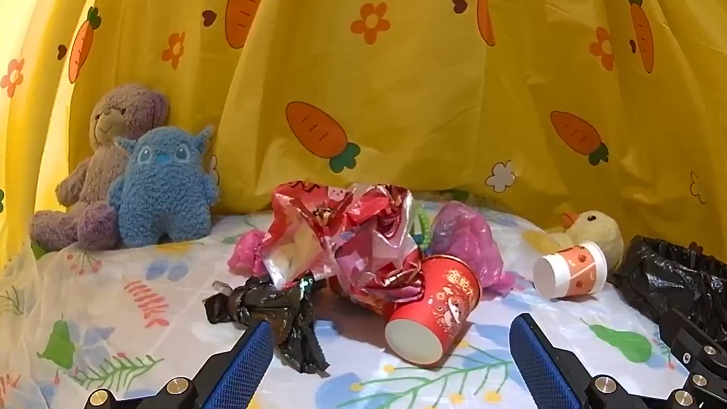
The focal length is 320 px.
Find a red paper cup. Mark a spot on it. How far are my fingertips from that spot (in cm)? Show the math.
Where the fingertips would meet: pixel (391, 318), depth: about 13.1 cm
Red paper cup: pixel (420, 331), depth: about 23.3 cm
Forward = object depth - fingertip depth = 23.3 - 13.1 = 10.2 cm
Right of the fingertips: about 2.2 cm
Down from the fingertips: about 3.7 cm
Distance = sqrt(forward^2 + right^2 + down^2) = sqrt(10.2^2 + 2.2^2 + 3.7^2) = 11.1 cm
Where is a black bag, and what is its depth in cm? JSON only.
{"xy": [657, 276], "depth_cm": 28.9}
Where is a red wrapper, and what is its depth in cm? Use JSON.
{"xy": [350, 234], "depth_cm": 24.1}
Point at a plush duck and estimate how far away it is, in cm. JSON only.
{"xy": [594, 227], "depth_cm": 53.0}
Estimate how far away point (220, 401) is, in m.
0.067
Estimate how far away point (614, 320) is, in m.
0.306
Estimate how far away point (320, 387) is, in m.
0.220
